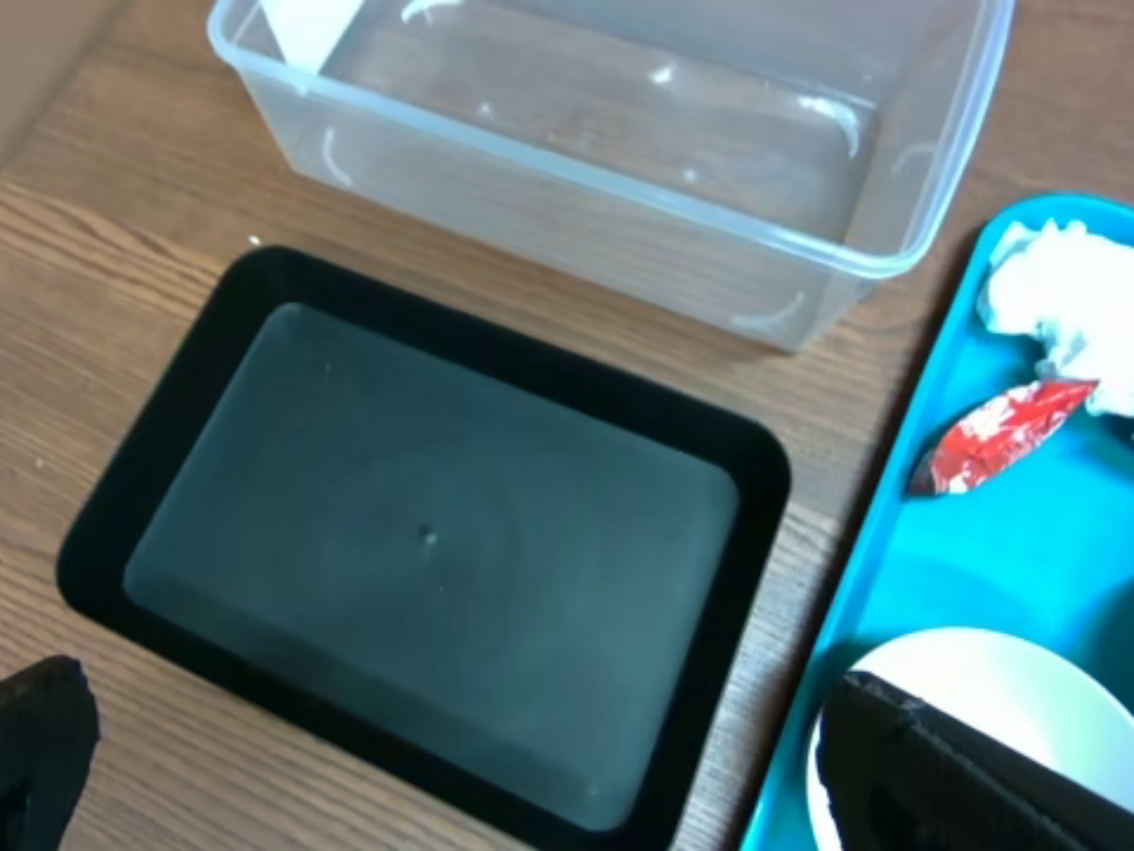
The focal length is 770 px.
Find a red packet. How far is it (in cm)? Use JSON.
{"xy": [1005, 429], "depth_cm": 33.0}
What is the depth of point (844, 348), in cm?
37.2
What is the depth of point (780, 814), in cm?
29.9
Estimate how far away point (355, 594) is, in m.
0.352
